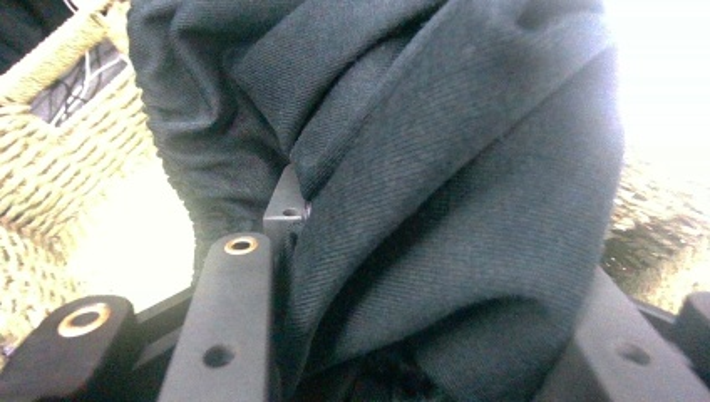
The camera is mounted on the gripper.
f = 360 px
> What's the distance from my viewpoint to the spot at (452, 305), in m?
0.060 metres
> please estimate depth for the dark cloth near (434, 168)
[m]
0.060 metres
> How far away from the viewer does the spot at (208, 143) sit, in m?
0.121 metres
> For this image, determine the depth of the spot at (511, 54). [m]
0.055 metres
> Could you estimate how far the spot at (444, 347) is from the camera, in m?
0.066 metres
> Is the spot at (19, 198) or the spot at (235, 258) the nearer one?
The spot at (235, 258)
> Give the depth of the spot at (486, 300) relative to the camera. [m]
0.062 metres
